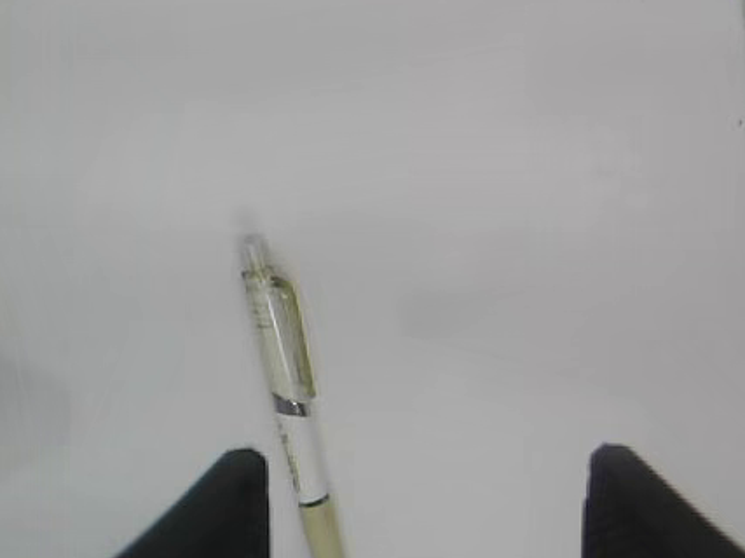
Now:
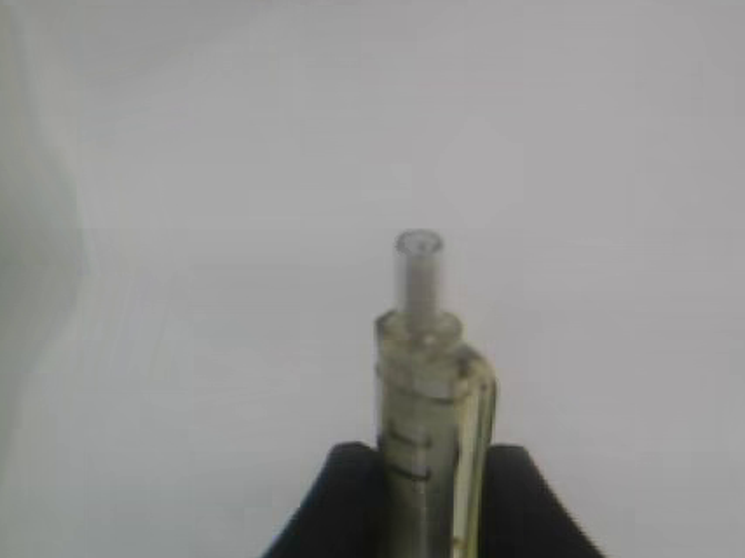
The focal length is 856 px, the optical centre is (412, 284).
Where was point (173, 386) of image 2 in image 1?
[67, 129]
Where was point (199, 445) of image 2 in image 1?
[101, 178]
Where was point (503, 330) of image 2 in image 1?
[356, 48]
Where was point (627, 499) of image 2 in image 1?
[478, 187]
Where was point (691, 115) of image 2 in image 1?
out of view
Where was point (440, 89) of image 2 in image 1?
out of view
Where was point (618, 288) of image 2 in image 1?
out of view
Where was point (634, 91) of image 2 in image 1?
out of view
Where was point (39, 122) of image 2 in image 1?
out of view
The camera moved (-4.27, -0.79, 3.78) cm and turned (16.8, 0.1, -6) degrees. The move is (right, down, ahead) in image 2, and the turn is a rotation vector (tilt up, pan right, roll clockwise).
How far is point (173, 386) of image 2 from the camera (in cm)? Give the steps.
Match in image 1: (67, 129)
Lens distortion: small
Corrected for the turn = (67, 129) rotated by (-16.8, -0.1, 6) degrees = (75, 347)
Disparity in x = 75 - 173 = -98 px
Pixels from centre = 75 - 412 = -337 px
Depth = (focal length · move right - pixels from centre · move ahead) / disparity = (856 · (-4.27) - (-337) · 3.78) / (-98) = (-3655.12 - (-1273.86)) / (-98) = -2381.26 / (-98) = 24.3 cm
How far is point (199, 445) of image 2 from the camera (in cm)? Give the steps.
Match in image 1: (101, 178)
Lens distortion: small
Corrected for the turn = (101, 178) rotated by (-16.8, -0.1, 6) degrees = (98, 398)
Disparity in x = 98 - 199 = -101 px
Pixels from centre = 98 - 412 = -314 px
Depth = (focal length · move right - pixels from centre · move ahead) / disparity = (856 · (-4.27) - (-314) · 3.78) / (-101) = (-3655.12 - (-1186.92)) / (-101) = -2468.2 / (-101) = 24.4 cm
